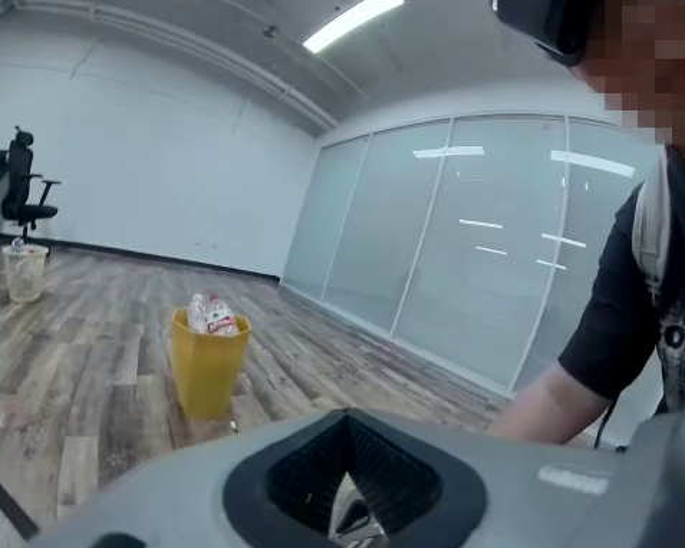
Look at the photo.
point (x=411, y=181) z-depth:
217 cm
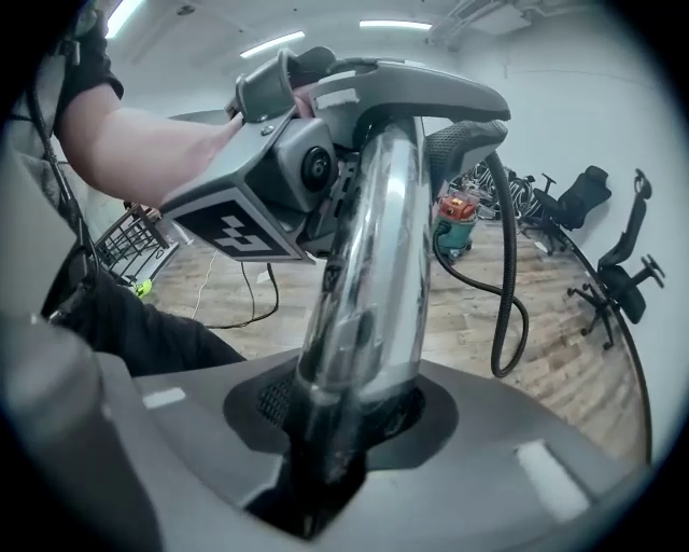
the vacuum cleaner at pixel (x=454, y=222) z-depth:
92 cm
